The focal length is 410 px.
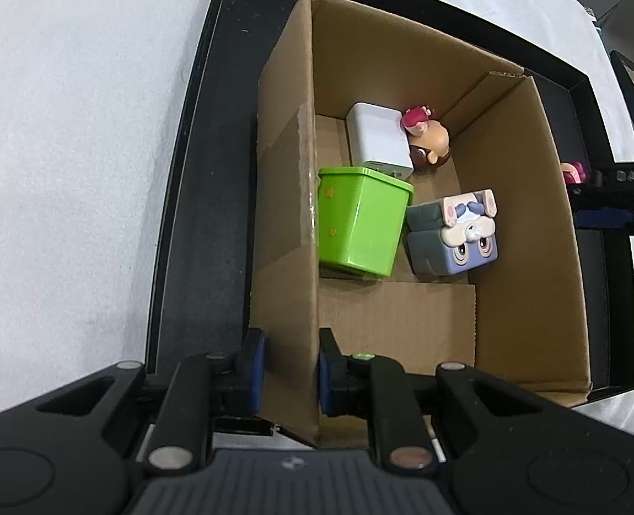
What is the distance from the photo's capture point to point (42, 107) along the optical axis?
22.0 cm

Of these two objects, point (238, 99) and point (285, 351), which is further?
point (238, 99)

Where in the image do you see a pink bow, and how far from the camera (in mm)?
[417,117], 252 mm

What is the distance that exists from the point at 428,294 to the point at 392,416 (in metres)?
0.185

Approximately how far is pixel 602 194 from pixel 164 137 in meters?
0.269

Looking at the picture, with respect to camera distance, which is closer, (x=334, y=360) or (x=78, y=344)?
(x=334, y=360)

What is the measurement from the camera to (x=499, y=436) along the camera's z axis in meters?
0.063

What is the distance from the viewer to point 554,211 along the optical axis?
0.210 meters

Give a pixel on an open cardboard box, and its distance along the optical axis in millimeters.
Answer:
(406, 49), 210 millimeters

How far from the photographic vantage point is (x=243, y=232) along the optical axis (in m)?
0.242

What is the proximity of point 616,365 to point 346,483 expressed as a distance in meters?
0.404

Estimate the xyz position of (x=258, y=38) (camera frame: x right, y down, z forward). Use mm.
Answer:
(-44, -168, 283)

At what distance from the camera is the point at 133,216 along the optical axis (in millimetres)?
224

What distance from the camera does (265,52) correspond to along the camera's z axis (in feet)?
0.926

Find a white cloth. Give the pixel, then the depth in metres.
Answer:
(20,148), 0.209 metres

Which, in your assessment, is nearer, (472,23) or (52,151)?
(52,151)

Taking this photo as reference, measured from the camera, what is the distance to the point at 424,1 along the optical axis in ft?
1.040

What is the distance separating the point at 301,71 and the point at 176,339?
153 mm

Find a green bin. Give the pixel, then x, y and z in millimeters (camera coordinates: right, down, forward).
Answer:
(359, 225), at (21, -15, 201)

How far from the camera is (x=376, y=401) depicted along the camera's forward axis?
0.270ft

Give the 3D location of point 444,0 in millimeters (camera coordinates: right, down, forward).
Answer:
(146, -282, 377)

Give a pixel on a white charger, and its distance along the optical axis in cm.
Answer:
(378, 142), 24.9 cm
